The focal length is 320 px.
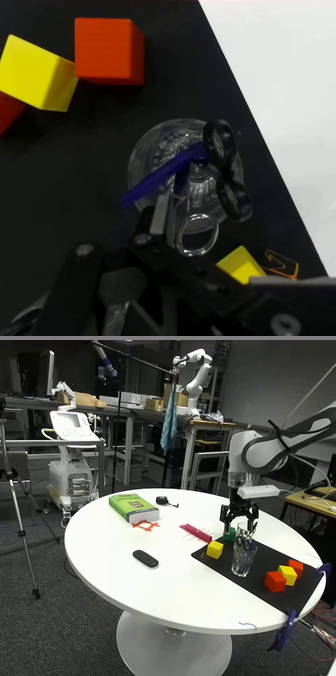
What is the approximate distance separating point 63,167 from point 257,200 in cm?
21.0

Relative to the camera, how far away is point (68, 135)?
35.0cm

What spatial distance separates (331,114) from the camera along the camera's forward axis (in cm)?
30.4

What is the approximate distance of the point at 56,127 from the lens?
0.351 meters

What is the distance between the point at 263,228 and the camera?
328 mm

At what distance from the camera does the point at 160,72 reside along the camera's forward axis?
32.6cm

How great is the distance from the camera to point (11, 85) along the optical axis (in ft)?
0.978

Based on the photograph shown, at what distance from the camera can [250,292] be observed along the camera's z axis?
8.2 cm

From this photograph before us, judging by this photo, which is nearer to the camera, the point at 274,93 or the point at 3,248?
the point at 274,93

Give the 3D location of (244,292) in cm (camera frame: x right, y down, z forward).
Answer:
(2.0, 3.3, 8.2)

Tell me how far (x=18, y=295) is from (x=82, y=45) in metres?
0.289

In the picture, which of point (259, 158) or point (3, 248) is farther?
point (3, 248)

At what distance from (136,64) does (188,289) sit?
24.8cm

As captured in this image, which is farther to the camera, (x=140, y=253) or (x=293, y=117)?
(x=293, y=117)

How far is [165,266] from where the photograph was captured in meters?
0.098

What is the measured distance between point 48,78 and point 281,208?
0.255 m

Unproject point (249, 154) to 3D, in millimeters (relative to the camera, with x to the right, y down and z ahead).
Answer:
(84, -14, 322)

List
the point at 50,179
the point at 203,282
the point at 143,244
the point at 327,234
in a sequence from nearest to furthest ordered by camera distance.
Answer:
the point at 203,282 < the point at 143,244 < the point at 327,234 < the point at 50,179

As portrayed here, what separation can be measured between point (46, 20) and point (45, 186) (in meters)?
0.172

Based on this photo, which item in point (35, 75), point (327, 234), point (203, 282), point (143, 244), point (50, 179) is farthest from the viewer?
point (50, 179)

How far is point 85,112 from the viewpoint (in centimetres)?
34.3

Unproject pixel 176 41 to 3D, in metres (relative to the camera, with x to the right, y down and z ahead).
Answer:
(0.009, -0.127, 0.320)

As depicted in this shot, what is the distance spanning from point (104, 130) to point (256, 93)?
0.162 metres
